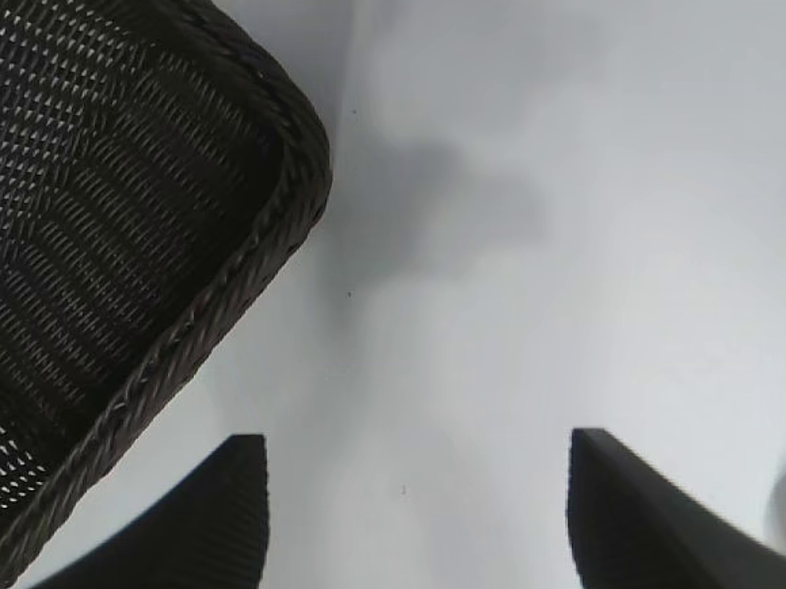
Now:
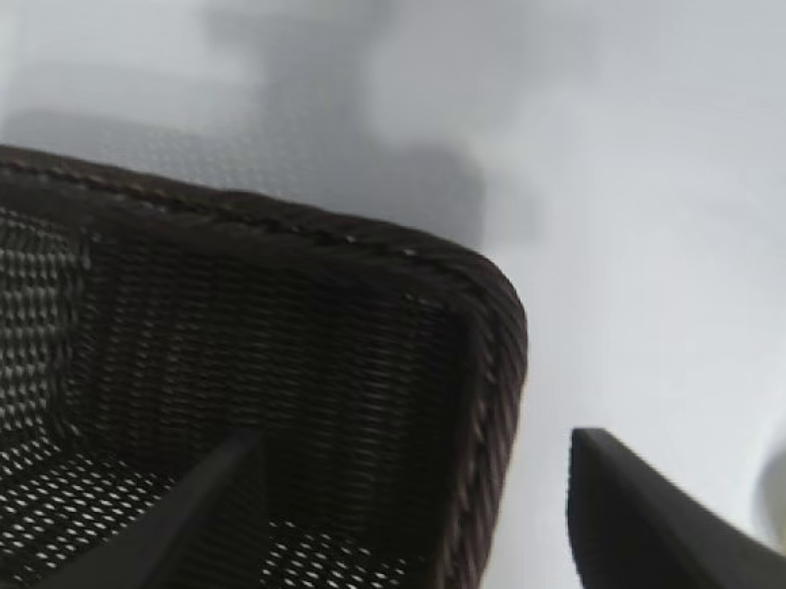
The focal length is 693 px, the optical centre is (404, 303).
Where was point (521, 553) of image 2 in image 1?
[530, 560]
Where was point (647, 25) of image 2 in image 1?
[668, 35]
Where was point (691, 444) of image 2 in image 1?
[704, 456]
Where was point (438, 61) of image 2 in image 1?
[458, 68]
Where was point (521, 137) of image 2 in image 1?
[539, 145]
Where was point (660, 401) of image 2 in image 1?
[674, 412]
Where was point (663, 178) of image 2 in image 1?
[681, 188]
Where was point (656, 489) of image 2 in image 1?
on the gripper
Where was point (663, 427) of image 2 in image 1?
[676, 437]
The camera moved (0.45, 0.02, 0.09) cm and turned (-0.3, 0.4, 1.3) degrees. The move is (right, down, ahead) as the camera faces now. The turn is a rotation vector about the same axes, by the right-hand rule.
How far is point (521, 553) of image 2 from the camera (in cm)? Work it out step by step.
In image 1: (530, 560)
Lens distortion: small
With the camera's turn undone = (530, 560) rotated by (0.3, -0.4, -1.3) degrees = (531, 553)
Parallax in x = 531 - 521 = 10 px
Pixels from centre = 531 - 404 = 127 px
Depth = (focal length * move right - pixels from centre * move ahead) / parallax = (693 * 0.45 - 127 * 0.09) / 10 = (311.85 - 11.43) / 10 = 300.42 / 10 = 30.0 cm
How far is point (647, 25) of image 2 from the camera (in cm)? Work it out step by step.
In image 1: (668, 35)
Lens distortion: small
With the camera's turn undone = (668, 35) rotated by (0.3, -0.4, -1.3) degrees = (657, 26)
Parallax in x = 657 - 647 = 10 px
Pixels from centre = 657 - 404 = 253 px
Depth = (focal length * move right - pixels from centre * move ahead) / parallax = (693 * 0.45 - 253 * 0.09) / 10 = (311.85 - 22.77) / 10 = 289.08 / 10 = 28.9 cm
